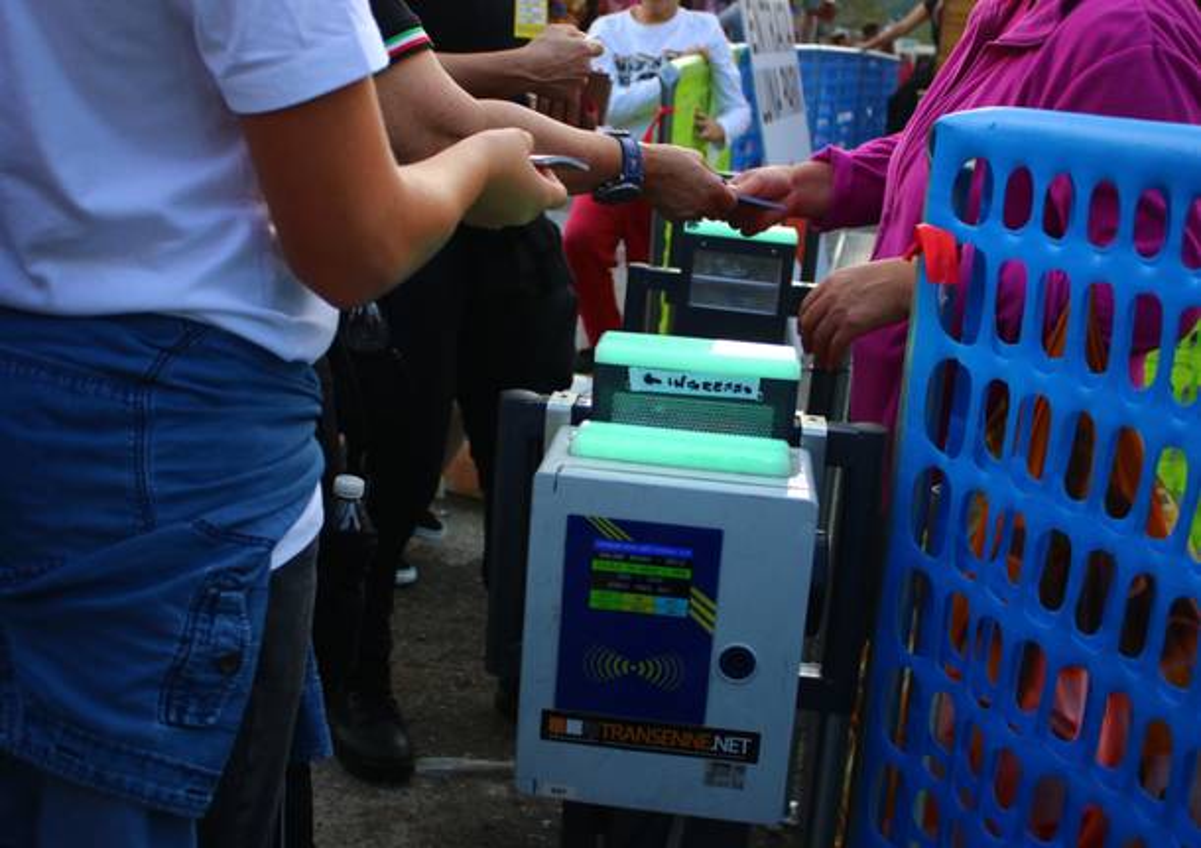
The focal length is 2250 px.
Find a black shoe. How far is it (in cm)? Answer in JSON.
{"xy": [371, 736], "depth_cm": 362.9}
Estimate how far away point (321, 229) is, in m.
2.024
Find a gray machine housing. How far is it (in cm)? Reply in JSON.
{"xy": [741, 624], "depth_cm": 247.1}
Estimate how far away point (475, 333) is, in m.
3.680
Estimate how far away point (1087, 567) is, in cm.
242.7
